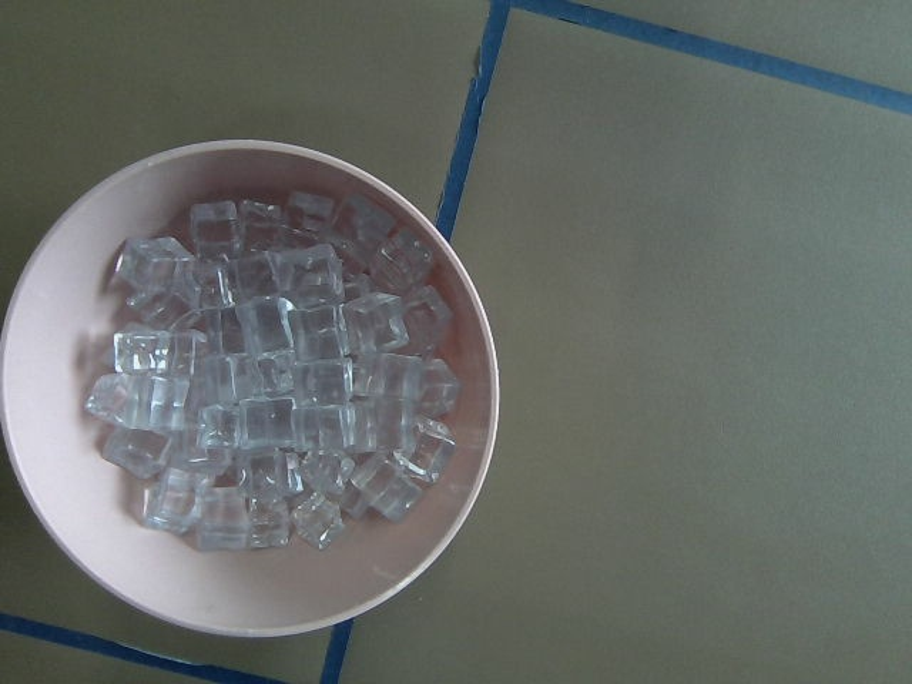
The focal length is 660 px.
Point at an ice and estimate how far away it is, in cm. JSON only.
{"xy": [134, 449], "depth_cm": 30.8}
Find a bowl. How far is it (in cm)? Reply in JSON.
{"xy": [292, 590], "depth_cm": 30.3}
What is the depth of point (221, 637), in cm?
37.5
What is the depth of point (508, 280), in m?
0.36
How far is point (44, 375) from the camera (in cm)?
28.4
